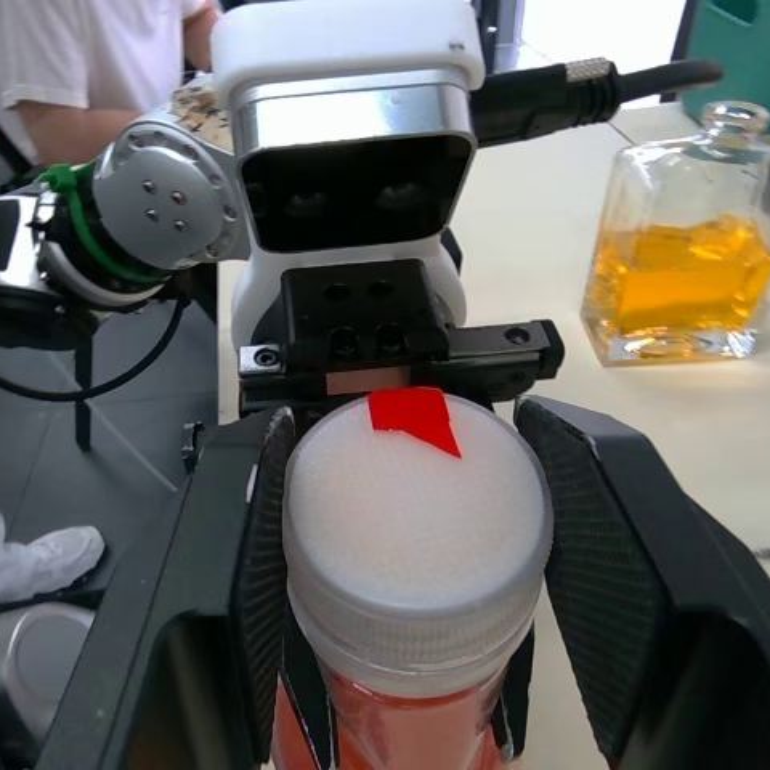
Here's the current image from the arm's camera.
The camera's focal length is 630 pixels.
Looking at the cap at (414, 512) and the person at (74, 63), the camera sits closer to the cap.
